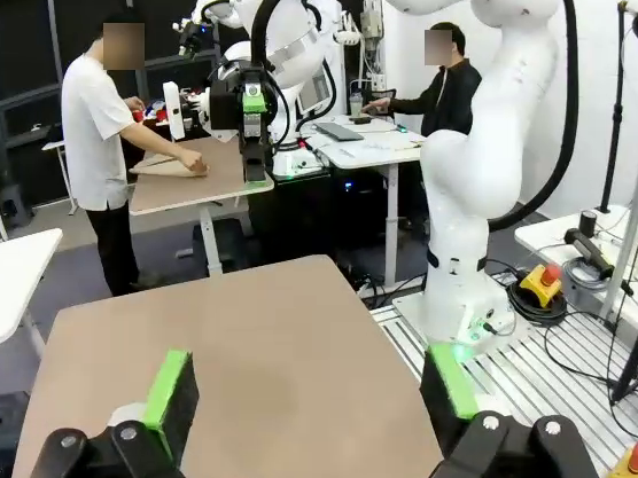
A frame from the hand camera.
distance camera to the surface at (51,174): 4.11 metres.
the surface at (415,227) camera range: 2.83 metres.
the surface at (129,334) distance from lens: 0.68 metres.
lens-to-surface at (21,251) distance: 1.04 metres.
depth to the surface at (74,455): 0.08 metres.
